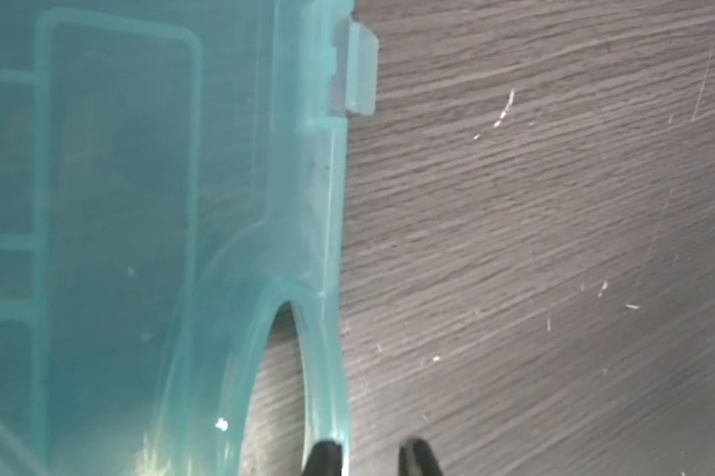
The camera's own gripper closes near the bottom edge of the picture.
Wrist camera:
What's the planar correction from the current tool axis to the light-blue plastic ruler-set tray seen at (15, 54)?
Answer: Left: 6.4 centimeters; up: 7.0 centimeters.
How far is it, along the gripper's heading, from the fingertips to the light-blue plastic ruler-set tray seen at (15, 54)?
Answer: Approx. 3.0 centimeters.
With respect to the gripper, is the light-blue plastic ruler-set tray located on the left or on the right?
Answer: Left.
